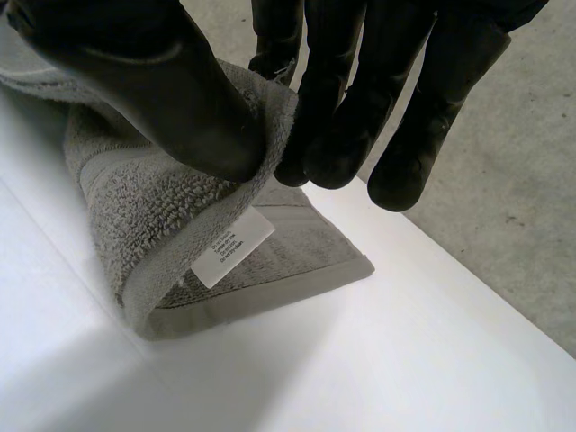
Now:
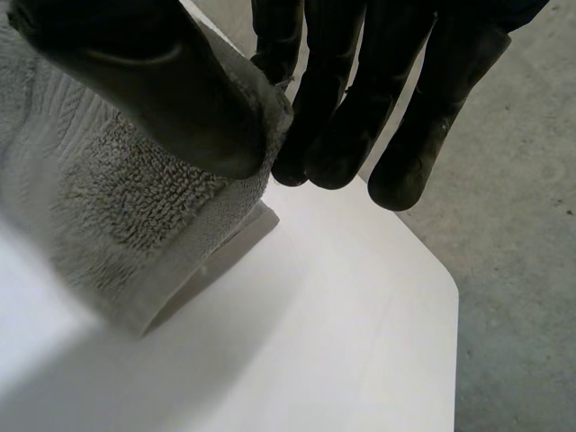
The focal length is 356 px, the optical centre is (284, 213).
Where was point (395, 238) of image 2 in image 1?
[508, 321]
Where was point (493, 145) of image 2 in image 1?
out of view
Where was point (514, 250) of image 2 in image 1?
out of view
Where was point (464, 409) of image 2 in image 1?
out of view
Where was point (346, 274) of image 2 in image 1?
[489, 375]
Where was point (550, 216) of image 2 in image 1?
out of view
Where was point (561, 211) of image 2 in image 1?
out of view
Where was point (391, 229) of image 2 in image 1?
[500, 309]
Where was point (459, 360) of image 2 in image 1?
out of view
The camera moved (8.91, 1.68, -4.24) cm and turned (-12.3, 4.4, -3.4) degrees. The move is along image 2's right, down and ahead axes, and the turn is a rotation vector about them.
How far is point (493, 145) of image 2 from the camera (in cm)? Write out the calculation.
In image 1: out of view, so can't triangulate
Depth by eye ~ 56.5 cm
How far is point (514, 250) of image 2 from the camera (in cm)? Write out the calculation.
In image 1: out of view, so can't triangulate
Depth by eye ~ 60.6 cm
